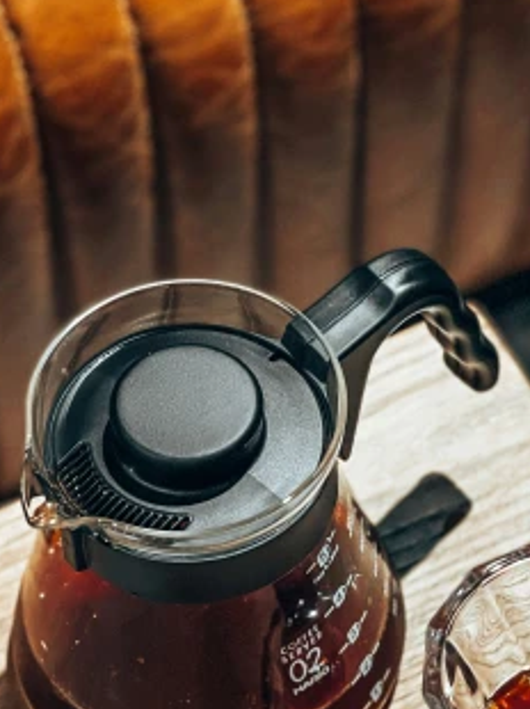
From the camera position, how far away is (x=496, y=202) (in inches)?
51.3

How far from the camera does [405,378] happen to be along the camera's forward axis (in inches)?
30.6

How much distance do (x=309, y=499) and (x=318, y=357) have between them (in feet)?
0.20

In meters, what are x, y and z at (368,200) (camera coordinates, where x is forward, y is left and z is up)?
(1.22, -0.07, 0.11)

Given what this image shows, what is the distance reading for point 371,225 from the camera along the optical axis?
1.24m

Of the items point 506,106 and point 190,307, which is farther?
point 506,106

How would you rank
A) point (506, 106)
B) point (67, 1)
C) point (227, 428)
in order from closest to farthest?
point (227, 428) < point (67, 1) < point (506, 106)

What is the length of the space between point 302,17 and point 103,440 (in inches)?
22.4

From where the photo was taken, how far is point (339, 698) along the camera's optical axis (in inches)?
24.7

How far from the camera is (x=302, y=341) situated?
1.94 ft

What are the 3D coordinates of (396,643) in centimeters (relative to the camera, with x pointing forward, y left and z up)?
(67, -5, -11)

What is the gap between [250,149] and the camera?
1119mm

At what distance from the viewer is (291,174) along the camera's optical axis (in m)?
1.16

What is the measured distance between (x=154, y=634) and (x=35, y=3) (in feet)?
1.79

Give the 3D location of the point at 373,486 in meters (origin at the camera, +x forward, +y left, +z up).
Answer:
(0.75, -0.05, -0.06)

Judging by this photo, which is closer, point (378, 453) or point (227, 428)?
point (227, 428)

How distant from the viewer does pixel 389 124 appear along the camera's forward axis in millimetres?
1165

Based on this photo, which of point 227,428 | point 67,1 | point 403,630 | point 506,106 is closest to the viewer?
point 227,428

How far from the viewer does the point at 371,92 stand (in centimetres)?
114

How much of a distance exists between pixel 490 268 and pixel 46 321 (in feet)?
1.30

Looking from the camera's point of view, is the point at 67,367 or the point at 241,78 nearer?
the point at 67,367

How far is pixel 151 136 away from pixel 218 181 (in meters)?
0.06

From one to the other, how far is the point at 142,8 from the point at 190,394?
0.53m
